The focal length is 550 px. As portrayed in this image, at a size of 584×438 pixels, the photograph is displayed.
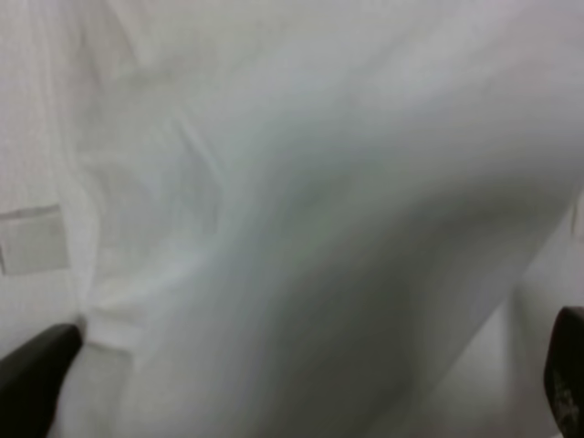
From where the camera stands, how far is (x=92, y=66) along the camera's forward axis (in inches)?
4.83

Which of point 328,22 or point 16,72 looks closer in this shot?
point 16,72

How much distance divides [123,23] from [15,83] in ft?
0.086

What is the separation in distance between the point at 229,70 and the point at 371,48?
4.1 centimetres

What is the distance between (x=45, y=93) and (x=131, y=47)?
0.071 ft

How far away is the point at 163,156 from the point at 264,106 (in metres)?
0.028

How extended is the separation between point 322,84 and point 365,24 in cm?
2.0

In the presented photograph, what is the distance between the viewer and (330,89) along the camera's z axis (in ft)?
0.481

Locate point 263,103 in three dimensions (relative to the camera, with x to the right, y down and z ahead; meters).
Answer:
(-0.007, -0.028, 0.140)

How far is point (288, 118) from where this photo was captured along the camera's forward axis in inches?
5.63

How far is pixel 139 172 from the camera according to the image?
0.426 ft

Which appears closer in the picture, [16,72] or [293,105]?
[16,72]

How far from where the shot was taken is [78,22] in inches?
4.67

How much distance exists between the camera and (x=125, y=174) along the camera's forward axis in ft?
0.422

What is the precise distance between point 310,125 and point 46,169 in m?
0.064

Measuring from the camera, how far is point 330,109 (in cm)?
14.7

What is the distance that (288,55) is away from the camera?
141mm

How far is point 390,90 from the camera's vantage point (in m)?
0.153

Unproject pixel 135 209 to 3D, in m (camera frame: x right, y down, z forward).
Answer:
(-0.037, -0.002, 0.131)

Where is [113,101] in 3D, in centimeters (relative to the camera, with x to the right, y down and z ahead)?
(-4.0, -2.6, 12.6)
